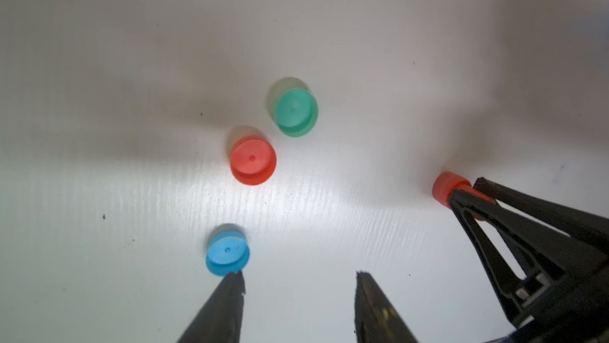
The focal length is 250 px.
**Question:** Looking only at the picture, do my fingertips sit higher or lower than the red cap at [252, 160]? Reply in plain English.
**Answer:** In the picture, the fingertips appear lower than the red cap at [252, 160].

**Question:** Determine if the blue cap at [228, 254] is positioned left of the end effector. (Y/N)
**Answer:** Y

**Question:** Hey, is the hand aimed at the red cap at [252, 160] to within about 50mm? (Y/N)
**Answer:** Y

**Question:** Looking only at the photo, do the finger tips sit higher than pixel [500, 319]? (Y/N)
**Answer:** Y.

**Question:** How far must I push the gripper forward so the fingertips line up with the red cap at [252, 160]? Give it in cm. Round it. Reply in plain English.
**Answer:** The approach depth from the fingertips to the red cap at [252, 160] is about 6cm.

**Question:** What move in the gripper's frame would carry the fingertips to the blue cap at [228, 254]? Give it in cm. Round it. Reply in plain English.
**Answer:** Using the gripper's own axes, the move from the fingertips to the blue cap at [228, 254] is 4cm to the left, 4cm down and 5cm forward.

